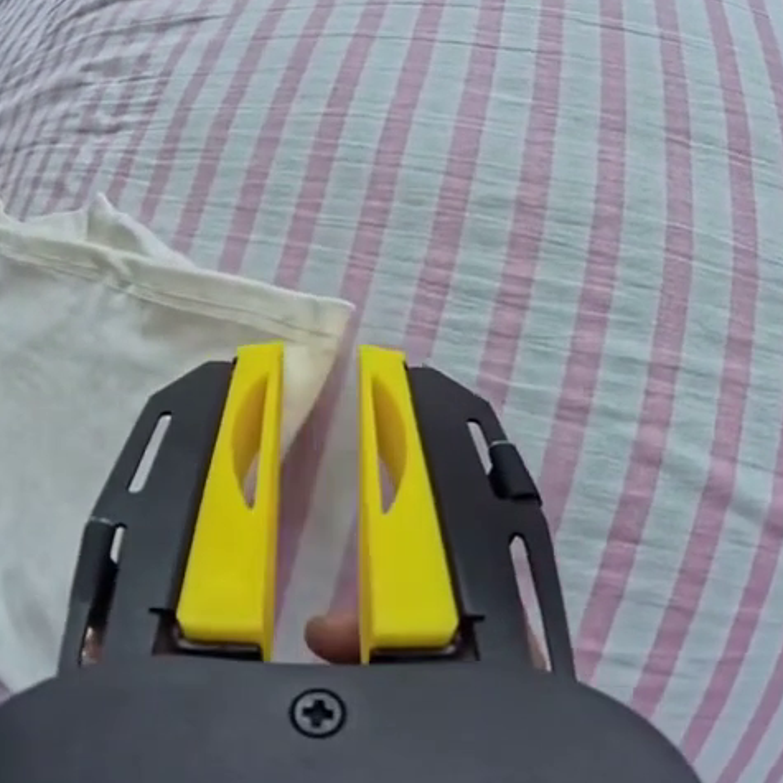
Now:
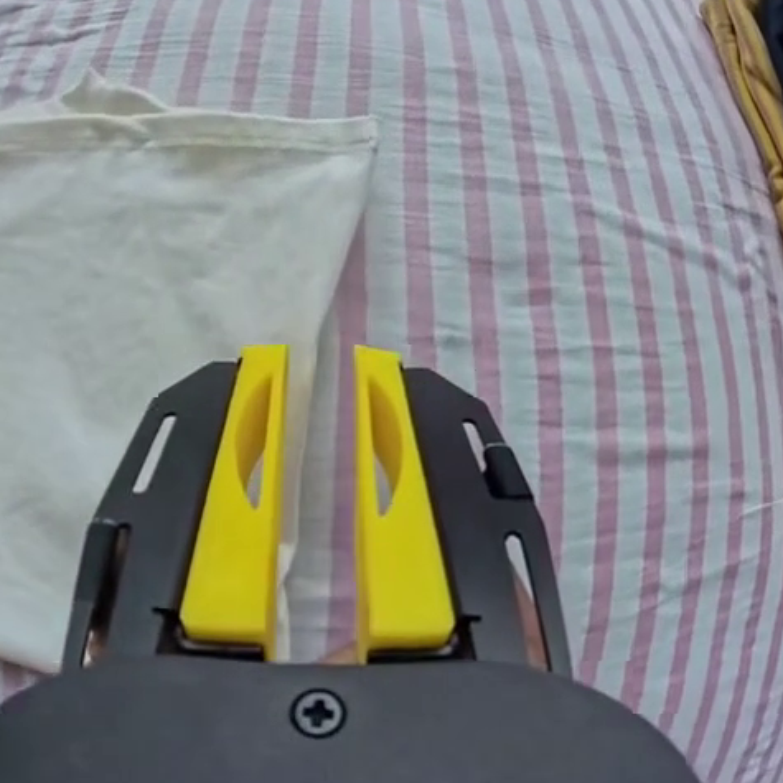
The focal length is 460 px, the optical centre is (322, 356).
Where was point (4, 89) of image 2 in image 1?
[53, 183]
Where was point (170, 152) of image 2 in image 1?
[142, 304]
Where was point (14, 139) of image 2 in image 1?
[40, 254]
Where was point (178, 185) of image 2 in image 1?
[145, 344]
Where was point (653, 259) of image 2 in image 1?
[727, 542]
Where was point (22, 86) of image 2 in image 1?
[65, 184]
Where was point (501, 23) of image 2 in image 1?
[613, 112]
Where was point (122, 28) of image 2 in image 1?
[150, 125]
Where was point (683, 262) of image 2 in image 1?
[775, 549]
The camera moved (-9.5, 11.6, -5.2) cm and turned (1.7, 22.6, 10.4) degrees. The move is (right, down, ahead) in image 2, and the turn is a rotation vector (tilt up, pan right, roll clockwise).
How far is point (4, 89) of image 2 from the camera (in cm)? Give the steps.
In image 1: (53, 183)
Lens distortion: too large to triangulate
Depth ≈ 25.5 cm
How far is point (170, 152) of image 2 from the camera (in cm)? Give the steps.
In image 1: (142, 304)
Lens distortion: too large to triangulate
Depth ≈ 22.7 cm
